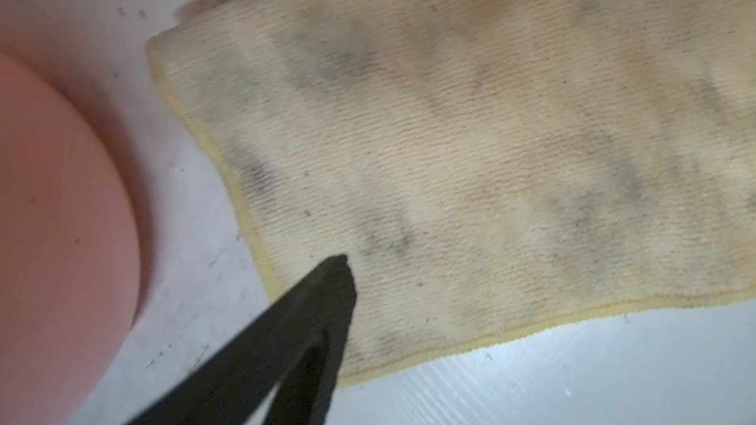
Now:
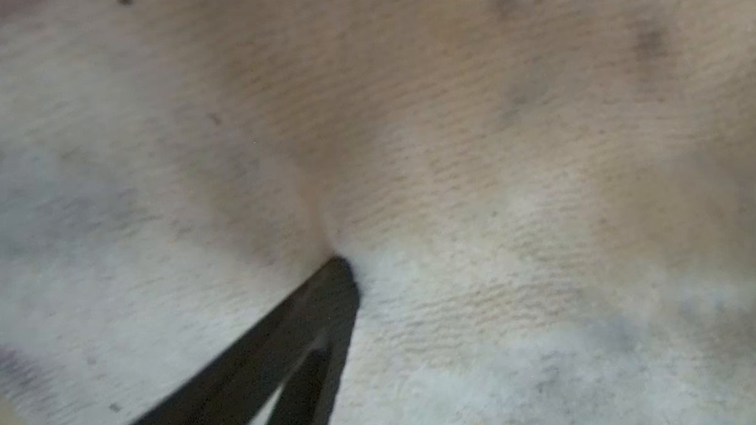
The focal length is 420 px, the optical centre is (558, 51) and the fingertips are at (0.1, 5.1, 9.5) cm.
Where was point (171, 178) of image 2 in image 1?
[399, 43]
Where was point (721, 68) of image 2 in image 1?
out of view
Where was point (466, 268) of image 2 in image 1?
[544, 120]
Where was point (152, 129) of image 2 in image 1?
[400, 13]
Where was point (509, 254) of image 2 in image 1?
[570, 111]
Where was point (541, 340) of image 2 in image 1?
[582, 172]
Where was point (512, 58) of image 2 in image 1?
out of view
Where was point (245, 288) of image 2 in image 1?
[412, 125]
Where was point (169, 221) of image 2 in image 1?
[389, 71]
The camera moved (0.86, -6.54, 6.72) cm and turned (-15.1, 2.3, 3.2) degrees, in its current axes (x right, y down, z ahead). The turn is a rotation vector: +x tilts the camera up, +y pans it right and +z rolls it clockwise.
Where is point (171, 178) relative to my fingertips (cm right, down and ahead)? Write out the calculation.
In image 1: (399, 43)
Lens distortion: small
Without the rotation = (399, 43) rotated by (15.1, -2.3, -3.2) degrees = (369, -62)
Disparity in y = -62 − 178 = -240 px
Pixels from centre = -62 − 51 = -113 px
Depth = (focal length × move down − pixels from centre × move ahead) / disparity = (420 × (-6.54) − (-113) × 6.72) / (-240) = (-2746.8 − (-759.36)) / (-240) = -1987.44 / (-240) = 8.3 cm
Right of the camera = (x − centre x) × depth / focal length = (171 − 558) × 8.3 / 420 = -7.6 cm
Down from the camera = (y − centre y) × depth / focal length = (178 − 51) × 8.3 / 420 = 2.5 cm
From the fingertips = (right, down, depth) − fingertips = (-7.6, 2.5, 8.3) − (0.1, 5.1, 9.5) = (-7.7, -2.6, -1.2) cm
If I closed now, would that point be between the fingertips? no
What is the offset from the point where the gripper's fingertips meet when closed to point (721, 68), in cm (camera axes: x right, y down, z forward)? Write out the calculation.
In image 1: out of view, so can't triangulate
Depth ≈ 7.9 cm
Right of the camera = (x − centre x) × depth / focal length = (721 − 558) × 7.9 / 420 = 3.1 cm
Down from the camera = (y − centre y) × depth / focal length = (68 − 51) × 7.9 / 420 = 0.3 cm
From the fingertips = (right, down, depth) − fingertips = (3.1, 0.3, 7.9) − (0.1, 5.1, 9.5) = (3.0, -4.8, -1.6) cm
If I closed now, would that point be between the fingertips? no
